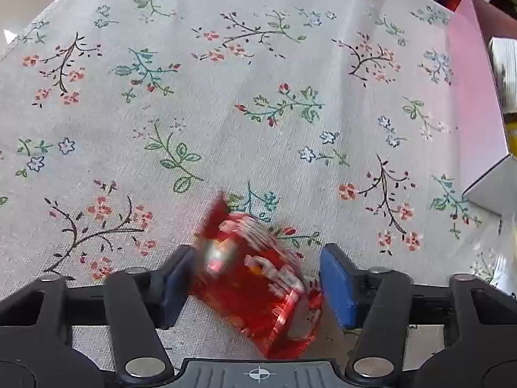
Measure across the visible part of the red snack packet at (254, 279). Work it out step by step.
True size ≈ 3.4 cm
Endpoints: (223, 317), (283, 246)
Size in pixels = √((283 − 223)² + (317 − 246)²) = 93 px
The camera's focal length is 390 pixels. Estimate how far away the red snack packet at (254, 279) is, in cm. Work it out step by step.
Distance from the camera = focal length × true size ÷ size in pixels = 390 × 3.4 ÷ 93 = 14.3 cm
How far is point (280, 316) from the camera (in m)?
0.128
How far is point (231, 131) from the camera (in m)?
0.205
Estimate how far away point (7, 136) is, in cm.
17.0
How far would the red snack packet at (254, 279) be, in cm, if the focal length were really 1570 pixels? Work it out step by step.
Distance from the camera = focal length × true size ÷ size in pixels = 1570 × 3.4 ÷ 93 = 57.4 cm
